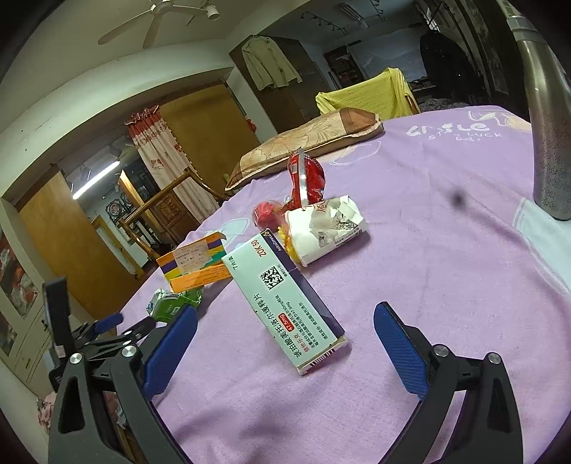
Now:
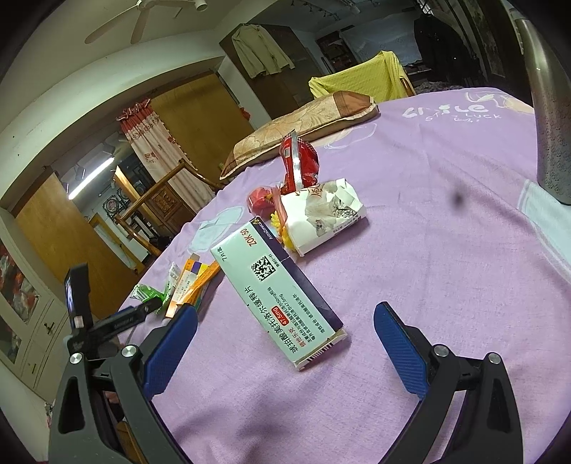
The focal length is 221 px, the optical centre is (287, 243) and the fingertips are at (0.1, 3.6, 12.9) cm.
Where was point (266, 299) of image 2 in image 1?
[273, 306]
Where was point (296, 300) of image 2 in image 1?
[301, 308]
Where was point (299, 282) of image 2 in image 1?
[305, 292]
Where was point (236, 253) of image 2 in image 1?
[247, 262]
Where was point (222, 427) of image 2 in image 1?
[225, 427]
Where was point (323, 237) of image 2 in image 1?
[325, 248]
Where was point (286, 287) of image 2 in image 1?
[292, 296]
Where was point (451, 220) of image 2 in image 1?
[450, 236]
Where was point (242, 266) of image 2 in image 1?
[252, 275]
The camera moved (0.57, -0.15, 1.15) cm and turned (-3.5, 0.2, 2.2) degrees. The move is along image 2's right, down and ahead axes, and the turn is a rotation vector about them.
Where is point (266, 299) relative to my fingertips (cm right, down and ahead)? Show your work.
Same point in image 1: (273, 306)
Lens distortion: small
With the camera's turn undone = (273, 306) rotated by (3.5, -0.2, -2.2) degrees = (275, 292)
Disparity in x = 275 - 266 = 9 px, too small to triangulate
Estimated depth ≈ 14.5 cm
Right of the camera = (x - centre x) × depth / focal length = (266 - 287) × 14.5 / 221 = -1.4 cm
Down from the camera = (y - centre y) × depth / focal length = (299 - 243) × 14.5 / 221 = 3.7 cm
From the fingertips = (right, down, depth) - fingertips = (-1.4, 3.7, 14.5) - (0.1, 3.6, 12.9) = (-1.5, 0.1, 1.6) cm
If I closed now, would that point be between the fingertips? no
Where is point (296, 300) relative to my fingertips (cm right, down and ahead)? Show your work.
Same point in image 1: (301, 308)
Lens distortion: small
With the camera's turn undone = (301, 308) rotated by (3.5, -0.2, -2.2) degrees = (302, 293)
Disparity in y = 293 - 300 = -7 px, too small to triangulate
Estimated depth ≈ 14.3 cm
Right of the camera = (x - centre x) × depth / focal length = (296 - 287) × 14.3 / 221 = 0.6 cm
Down from the camera = (y - centre y) × depth / focal length = (300 - 243) × 14.3 / 221 = 3.7 cm
From the fingertips = (right, down, depth) - fingertips = (0.6, 3.7, 14.3) - (0.1, 3.6, 12.9) = (0.5, 0.1, 1.4) cm
If I closed now, would that point be between the fingertips? maybe
